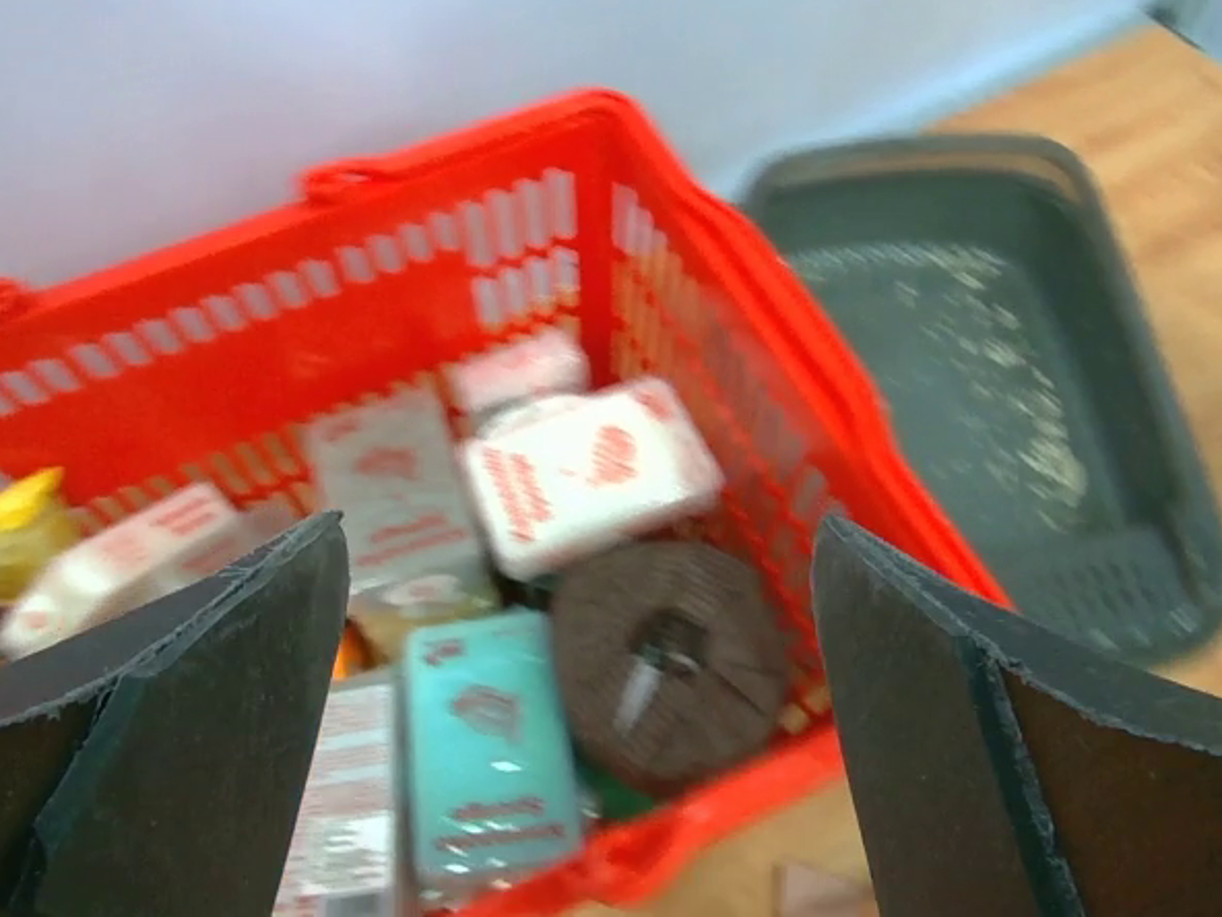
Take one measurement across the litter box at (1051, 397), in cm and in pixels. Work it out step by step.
Real size: about 34.9 cm
Opposite edges: (883, 140), (1207, 636)
Apparent size = sqrt((1207 - 883)^2 + (636 - 140)^2) = 592 px
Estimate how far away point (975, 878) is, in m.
0.086
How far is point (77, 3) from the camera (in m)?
0.414
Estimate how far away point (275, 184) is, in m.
0.533
